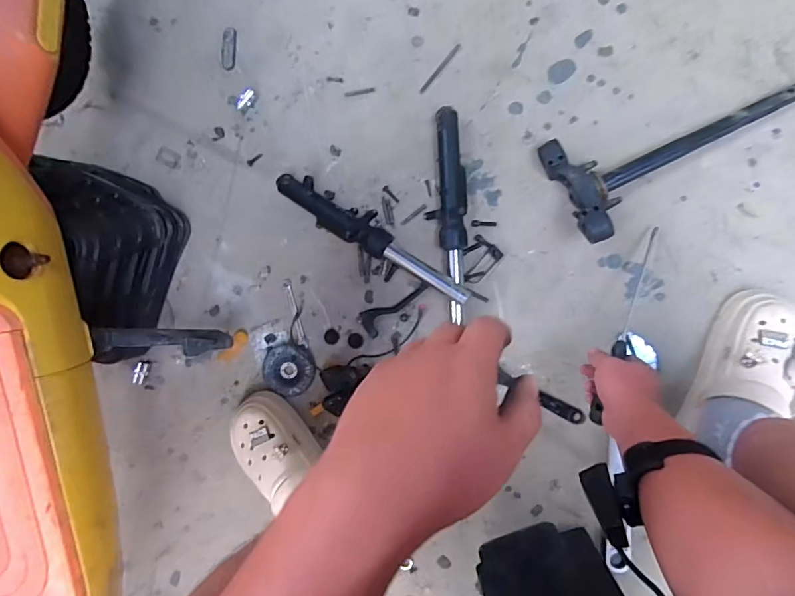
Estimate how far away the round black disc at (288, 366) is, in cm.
74.2
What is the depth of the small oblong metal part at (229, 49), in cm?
76.6
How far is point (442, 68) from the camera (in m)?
0.718
